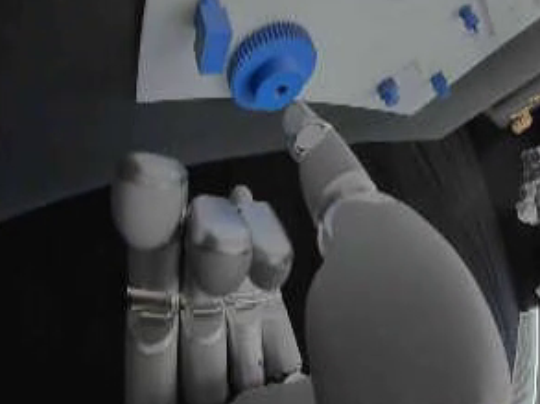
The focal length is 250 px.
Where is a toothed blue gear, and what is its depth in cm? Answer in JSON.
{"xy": [273, 65], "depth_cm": 13.4}
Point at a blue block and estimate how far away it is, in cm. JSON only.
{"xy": [211, 23], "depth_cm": 8.6}
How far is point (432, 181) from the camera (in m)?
1.306
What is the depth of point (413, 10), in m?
0.149
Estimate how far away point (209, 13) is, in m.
0.087
